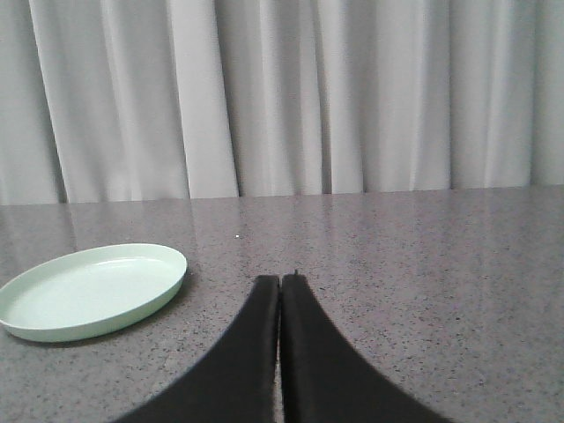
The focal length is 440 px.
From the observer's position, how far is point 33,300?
0.44 meters

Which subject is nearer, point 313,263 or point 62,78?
point 313,263

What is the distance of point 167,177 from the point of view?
0.83m

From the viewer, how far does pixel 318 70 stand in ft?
2.61

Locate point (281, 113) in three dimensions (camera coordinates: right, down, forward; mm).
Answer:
(-2, -144, 789)

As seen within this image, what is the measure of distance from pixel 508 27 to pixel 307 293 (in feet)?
2.59

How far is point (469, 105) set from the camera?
805 millimetres

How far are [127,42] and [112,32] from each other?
2.8cm

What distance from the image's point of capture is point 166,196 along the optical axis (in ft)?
2.75

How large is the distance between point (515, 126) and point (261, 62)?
1.528 feet

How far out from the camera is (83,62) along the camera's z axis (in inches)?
31.54

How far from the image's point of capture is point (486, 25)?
758 millimetres

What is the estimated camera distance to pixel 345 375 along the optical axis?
0.07m

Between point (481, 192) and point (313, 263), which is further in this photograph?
point (481, 192)

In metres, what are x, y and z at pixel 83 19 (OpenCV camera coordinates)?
(-0.349, -0.304, 0.780)

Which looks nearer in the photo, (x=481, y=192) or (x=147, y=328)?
(x=147, y=328)

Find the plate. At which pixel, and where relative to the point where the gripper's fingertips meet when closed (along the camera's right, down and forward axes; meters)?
(92,292), offset (-0.195, 0.072, 0.336)

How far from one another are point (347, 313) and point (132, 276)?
0.24m
